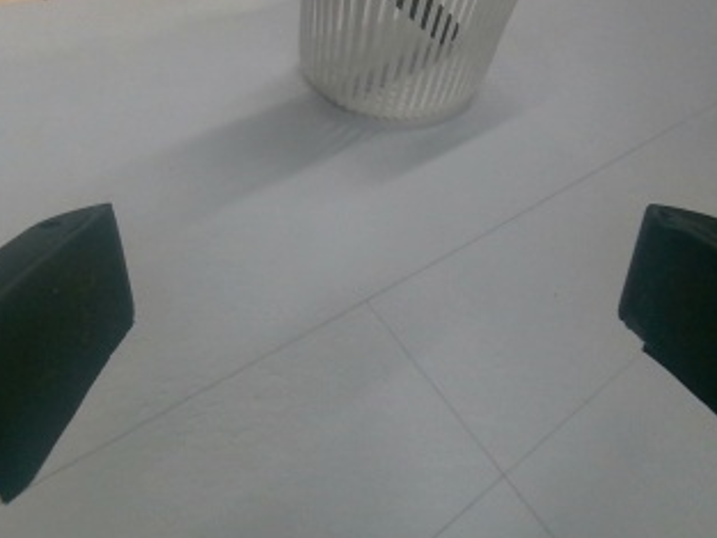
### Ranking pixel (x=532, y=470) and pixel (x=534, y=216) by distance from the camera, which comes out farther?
pixel (x=534, y=216)

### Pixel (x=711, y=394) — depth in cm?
7.6 cm

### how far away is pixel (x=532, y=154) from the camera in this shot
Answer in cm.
31.2 cm

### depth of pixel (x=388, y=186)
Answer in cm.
27.7 cm

